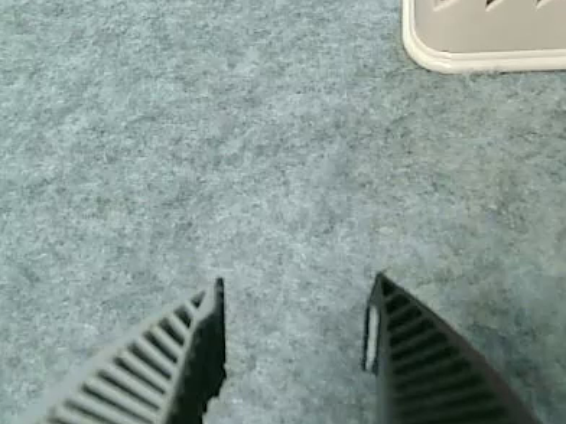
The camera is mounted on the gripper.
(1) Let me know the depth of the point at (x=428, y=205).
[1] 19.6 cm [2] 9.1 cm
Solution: [1]
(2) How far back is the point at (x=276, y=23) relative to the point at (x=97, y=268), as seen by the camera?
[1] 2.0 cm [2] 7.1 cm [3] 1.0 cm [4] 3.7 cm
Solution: [4]
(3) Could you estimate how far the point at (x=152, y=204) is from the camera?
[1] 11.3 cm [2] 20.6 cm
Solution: [2]
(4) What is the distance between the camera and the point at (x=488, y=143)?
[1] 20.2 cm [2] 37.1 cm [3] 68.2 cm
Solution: [1]
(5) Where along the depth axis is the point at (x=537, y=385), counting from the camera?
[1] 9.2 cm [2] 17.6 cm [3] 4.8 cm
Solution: [2]
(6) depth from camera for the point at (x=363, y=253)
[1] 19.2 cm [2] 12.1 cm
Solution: [1]
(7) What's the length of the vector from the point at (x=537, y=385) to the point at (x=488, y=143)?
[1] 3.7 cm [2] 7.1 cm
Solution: [2]
